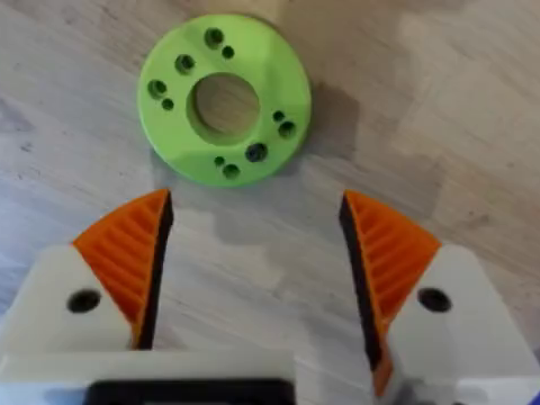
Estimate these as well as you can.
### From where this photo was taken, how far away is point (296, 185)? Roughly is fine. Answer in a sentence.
It's roughly 25 cm from the lens.

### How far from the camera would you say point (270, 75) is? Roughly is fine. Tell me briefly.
Close to 20 cm.

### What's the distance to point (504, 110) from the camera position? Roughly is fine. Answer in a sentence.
The camera is 23 cm from point (504, 110).

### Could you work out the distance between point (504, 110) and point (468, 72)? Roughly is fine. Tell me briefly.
Roughly 3 cm.

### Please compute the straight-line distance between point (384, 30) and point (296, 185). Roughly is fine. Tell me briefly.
Straight line: 10 cm.

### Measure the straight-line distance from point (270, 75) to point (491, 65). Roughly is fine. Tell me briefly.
Roughly 12 cm in a straight line.

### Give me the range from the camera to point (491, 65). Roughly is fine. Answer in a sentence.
The depth is 22 cm.

